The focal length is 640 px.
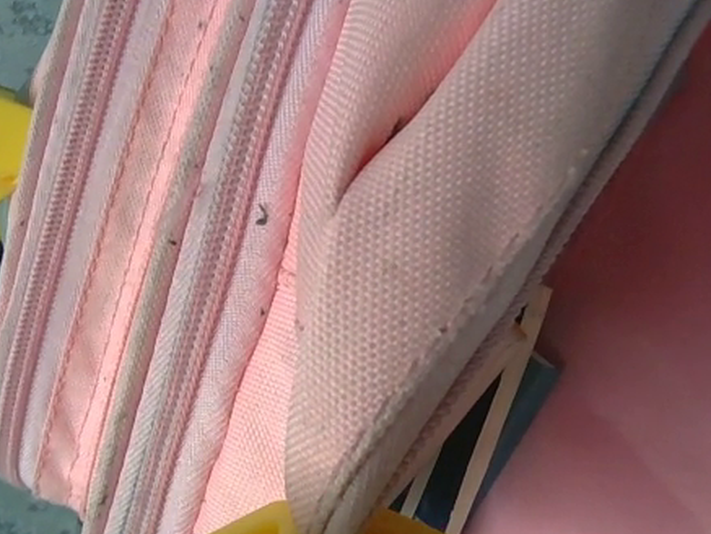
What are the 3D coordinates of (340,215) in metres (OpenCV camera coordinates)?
(-0.002, -0.006, 0.072)

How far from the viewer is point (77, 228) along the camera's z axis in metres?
0.131

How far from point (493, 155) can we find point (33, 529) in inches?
32.88

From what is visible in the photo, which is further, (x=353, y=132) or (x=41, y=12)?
(x=41, y=12)

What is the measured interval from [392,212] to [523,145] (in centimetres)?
1.5

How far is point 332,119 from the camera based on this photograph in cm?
7.9

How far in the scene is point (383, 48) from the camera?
0.257 ft

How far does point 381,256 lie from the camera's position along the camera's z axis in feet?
0.224

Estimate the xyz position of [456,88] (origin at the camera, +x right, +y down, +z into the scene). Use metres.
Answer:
(0.011, -0.019, 0.071)

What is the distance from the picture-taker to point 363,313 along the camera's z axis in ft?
0.221

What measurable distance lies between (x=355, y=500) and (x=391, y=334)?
0.69 inches

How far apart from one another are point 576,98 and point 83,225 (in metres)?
0.101

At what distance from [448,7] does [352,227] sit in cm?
3.0

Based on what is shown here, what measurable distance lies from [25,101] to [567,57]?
0.574ft

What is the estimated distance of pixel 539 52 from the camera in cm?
6.9

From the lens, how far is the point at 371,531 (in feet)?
0.256

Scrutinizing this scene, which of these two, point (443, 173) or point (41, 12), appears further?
point (41, 12)

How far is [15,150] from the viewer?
173 mm

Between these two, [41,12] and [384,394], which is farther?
[41,12]

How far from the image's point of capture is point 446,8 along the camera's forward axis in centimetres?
7.8

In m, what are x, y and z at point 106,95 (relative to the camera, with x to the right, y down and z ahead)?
(-0.050, -0.035, 0.126)
